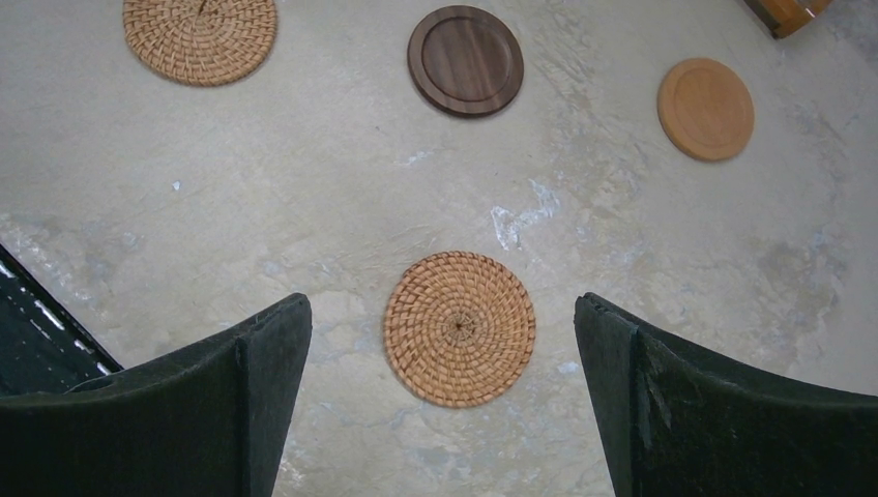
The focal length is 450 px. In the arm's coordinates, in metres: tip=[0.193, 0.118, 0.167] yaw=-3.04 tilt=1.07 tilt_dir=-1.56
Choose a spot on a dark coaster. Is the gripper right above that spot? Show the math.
Dark coaster: pixel (465, 51)
Spot straight below the gripper: (406, 316)
Gap right in the image ≈ 0.042 m
Gap up in the image ≈ 0.199 m
Image right, in the arm's axes = (cos(yaw), sin(yaw)) = (cos(-3.04), sin(-3.04)) = (-0.995, -0.101)
Image up, in the arm's axes = (-sin(yaw), cos(yaw)) = (0.101, -0.995)
Move = gap right * image right + gap up * image up = 0.042 * (-0.995, -0.101) + 0.199 * (0.101, -0.995) = (-0.022, -0.202) m
New position = tip + move = (0.193, 0.118) + (-0.022, -0.202) = (0.171, -0.084) m
Length of the move = sqrt((-0.022)^2 + (-0.202)^2) = 0.203 m
Lined up (within 0.02 m)? 0.203 >= 0.02, so no
